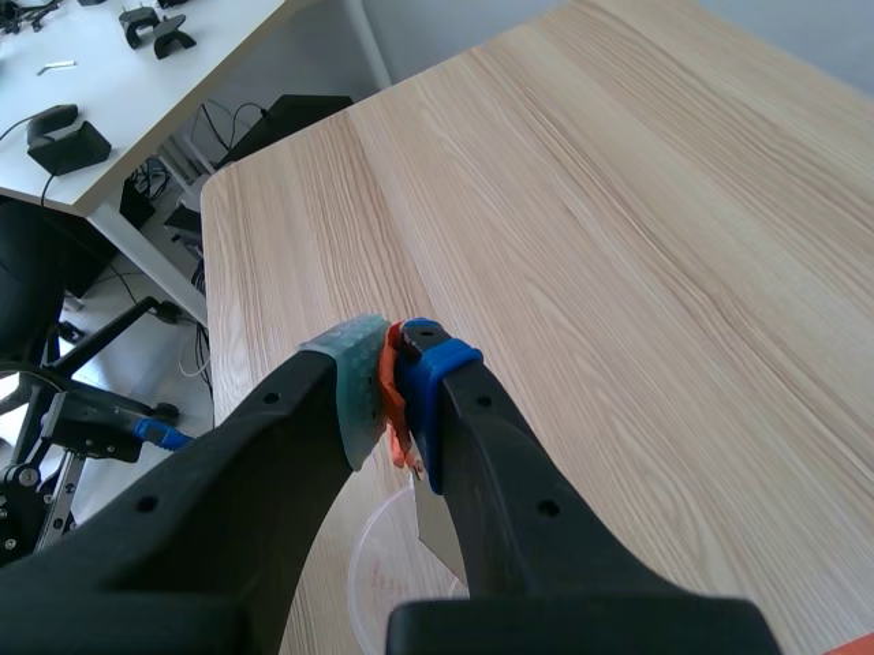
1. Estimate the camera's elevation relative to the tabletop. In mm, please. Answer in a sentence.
The camera is 339 mm above the tabletop.
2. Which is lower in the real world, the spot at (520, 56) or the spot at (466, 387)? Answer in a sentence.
Of the spot at (520, 56) and the spot at (466, 387), the spot at (520, 56) is lower.
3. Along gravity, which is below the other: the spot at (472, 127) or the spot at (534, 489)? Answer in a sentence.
The one that's lower is the spot at (472, 127).
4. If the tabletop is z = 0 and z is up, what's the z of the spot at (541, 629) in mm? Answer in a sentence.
Relative to the tabletop, the height of the spot at (541, 629) is 290 mm.
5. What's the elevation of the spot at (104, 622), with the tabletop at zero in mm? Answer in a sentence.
Measured up from the tabletop, the spot at (104, 622) is at 299 mm.
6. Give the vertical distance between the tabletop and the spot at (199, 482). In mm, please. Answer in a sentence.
Measured up from the tabletop, the spot at (199, 482) is at 283 mm.
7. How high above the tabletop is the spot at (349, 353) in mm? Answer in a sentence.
Relative to the tabletop, the height of the spot at (349, 353) is 255 mm.
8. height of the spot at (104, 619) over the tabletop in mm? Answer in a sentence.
Measured up from the tabletop, the spot at (104, 619) is at 299 mm.
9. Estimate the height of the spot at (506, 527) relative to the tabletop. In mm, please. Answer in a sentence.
Relative to the tabletop, the height of the spot at (506, 527) is 274 mm.
